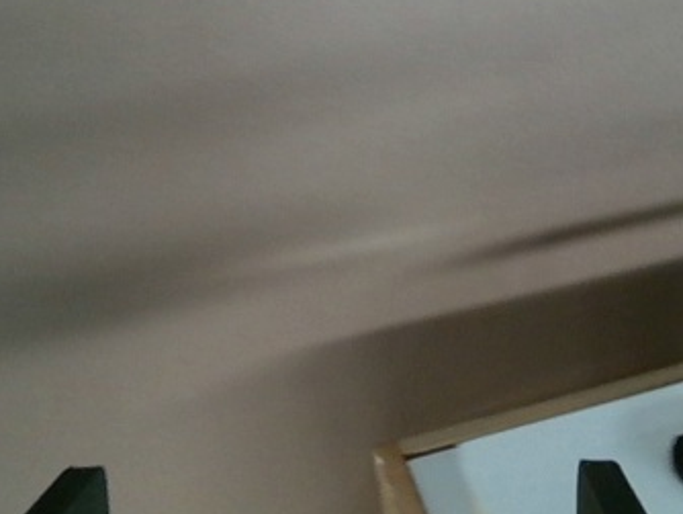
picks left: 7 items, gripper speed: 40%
Question: Estimate how far from the lens the spot at column 555, row 496 is. Tell me briefly.
Answer: Around 0.233 metres.

Question: Check whether point column 213, row 402 lies at a greater depth than point column 62, row 140.
Answer: yes

Question: Report the depth value at point column 64, row 103. Answer in a sentence.
Answer: It's roughly 0.302 metres from the lens.

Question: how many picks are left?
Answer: There are 7 items left to pick.

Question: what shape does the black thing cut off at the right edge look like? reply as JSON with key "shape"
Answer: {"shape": "rounded"}

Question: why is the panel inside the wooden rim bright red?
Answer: It's not red, it's pale bluish-white.

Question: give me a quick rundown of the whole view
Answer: Most of the view is a plain brownish-grey surface with soft ripples and shadows. At the lower right is part of a wood-edged object with a pale panel inside, and two dark gripper tips show along the bottom edge.

